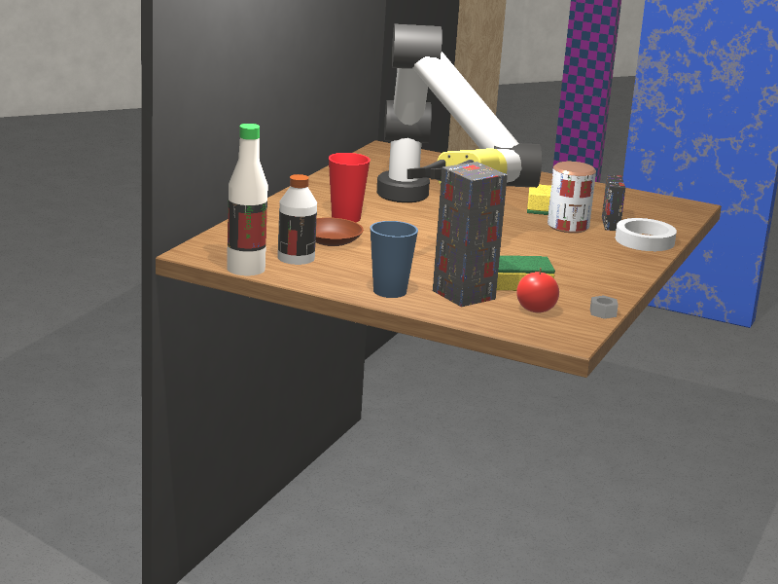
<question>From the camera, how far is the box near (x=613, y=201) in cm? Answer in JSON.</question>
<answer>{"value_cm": 258}</answer>
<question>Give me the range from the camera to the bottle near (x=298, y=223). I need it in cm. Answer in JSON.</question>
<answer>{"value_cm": 233}</answer>
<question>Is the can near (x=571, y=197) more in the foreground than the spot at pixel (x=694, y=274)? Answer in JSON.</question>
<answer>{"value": true}</answer>
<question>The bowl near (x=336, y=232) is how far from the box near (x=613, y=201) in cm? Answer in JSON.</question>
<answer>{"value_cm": 49}</answer>
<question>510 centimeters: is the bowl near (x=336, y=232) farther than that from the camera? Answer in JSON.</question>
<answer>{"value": false}</answer>
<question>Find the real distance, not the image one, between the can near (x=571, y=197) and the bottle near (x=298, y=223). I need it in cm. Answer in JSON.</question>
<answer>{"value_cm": 51}</answer>
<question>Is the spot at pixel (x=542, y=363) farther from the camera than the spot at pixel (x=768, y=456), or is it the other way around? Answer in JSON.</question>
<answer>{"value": "spot at pixel (x=768, y=456)"}</answer>
